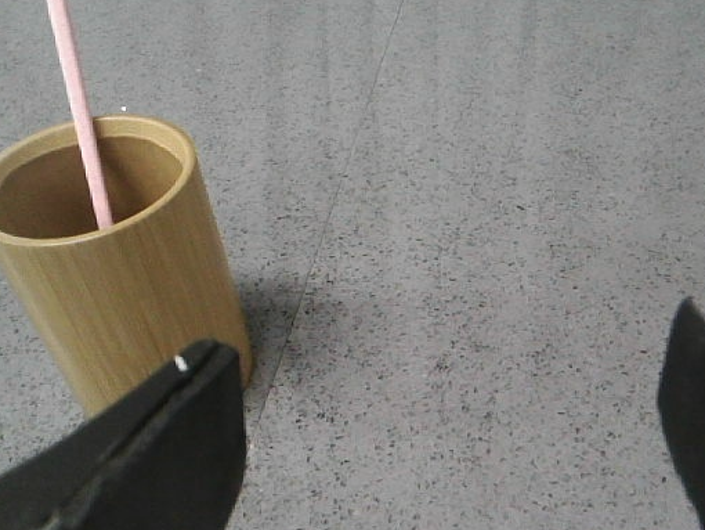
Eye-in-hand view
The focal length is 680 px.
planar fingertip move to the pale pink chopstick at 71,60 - Left: 15.3 centimeters, up: 2.5 centimeters.
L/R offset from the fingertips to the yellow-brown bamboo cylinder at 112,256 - Left: 11.9 centimeters.
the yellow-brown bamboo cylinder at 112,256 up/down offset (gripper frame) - Down: 3.5 centimeters.
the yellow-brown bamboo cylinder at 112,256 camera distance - 24.5 centimeters.
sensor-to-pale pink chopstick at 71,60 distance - 28.1 centimeters.
